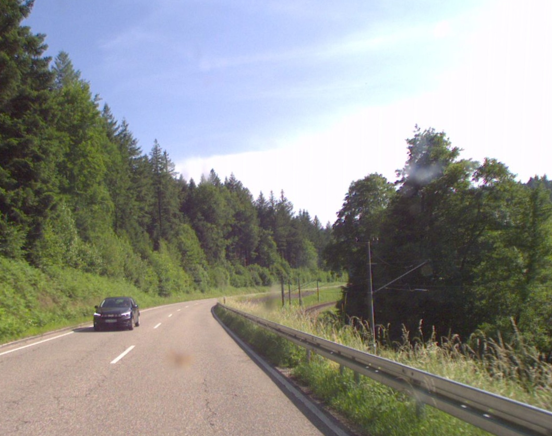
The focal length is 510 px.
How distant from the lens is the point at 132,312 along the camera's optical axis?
22.0 metres

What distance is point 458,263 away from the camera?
59.4 metres

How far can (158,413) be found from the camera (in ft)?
20.3

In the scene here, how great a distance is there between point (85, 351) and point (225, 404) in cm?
779

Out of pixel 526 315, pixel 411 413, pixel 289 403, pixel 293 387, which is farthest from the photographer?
pixel 526 315

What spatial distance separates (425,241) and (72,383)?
53875mm

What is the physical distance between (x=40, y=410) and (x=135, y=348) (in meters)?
8.16

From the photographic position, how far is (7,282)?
19.3m

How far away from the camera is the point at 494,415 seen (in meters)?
4.17

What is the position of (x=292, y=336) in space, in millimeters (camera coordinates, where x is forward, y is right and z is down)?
(11524, 323, 2640)

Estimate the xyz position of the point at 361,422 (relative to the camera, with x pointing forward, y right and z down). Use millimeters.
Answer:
(5795, 937, 2288)

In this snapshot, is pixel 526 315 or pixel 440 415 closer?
pixel 440 415

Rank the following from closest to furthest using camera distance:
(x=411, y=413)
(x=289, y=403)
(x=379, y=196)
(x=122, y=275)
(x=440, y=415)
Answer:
(x=440, y=415) → (x=411, y=413) → (x=289, y=403) → (x=122, y=275) → (x=379, y=196)

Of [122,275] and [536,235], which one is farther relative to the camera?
[122,275]

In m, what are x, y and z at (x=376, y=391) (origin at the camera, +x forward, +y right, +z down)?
(6.32, 1.19, 2.10)

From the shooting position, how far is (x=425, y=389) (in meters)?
5.25

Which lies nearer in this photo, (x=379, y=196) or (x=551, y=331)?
(x=551, y=331)

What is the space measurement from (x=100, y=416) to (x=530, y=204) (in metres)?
52.5

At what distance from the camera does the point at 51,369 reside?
9715mm

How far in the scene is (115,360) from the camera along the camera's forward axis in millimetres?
11286

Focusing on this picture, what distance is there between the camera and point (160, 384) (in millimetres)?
8093

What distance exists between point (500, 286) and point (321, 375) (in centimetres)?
4672

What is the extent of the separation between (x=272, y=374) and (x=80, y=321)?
1846cm
